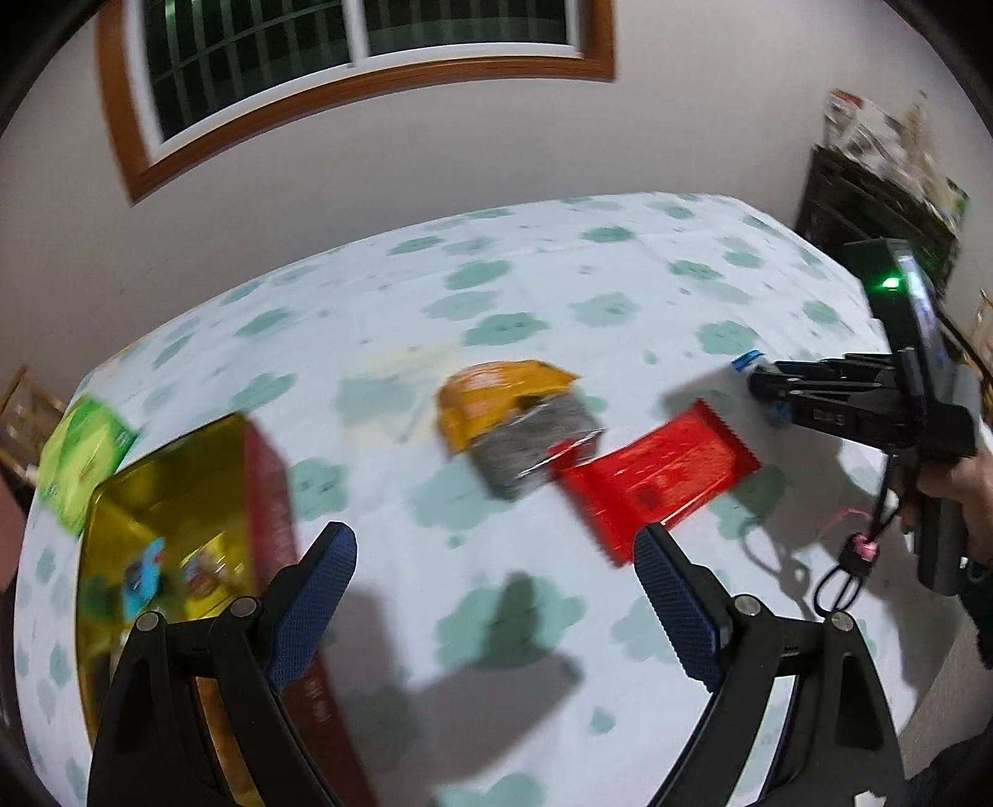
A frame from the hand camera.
With a horizontal ruler's zero at the left edge of the photo, which has the smaller reading, the orange packet at pixel (497, 392) or the red packet at pixel (658, 478)? -> the orange packet
If a detector's box for the orange packet at pixel (497, 392) landed squarely on the red packet at pixel (658, 478), is the box displaced to the right or left of where it belongs? -> right
Is the claim 'the gold tin tray at pixel (261, 472) is not on the left side of the photo' correct? -> no
